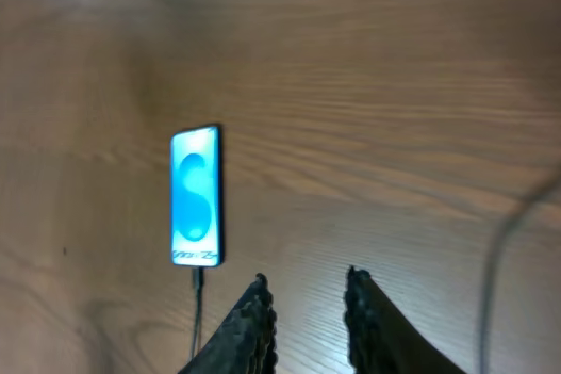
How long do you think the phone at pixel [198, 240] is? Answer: 15.7 cm.
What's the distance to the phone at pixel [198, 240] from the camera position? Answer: 39.0 cm.
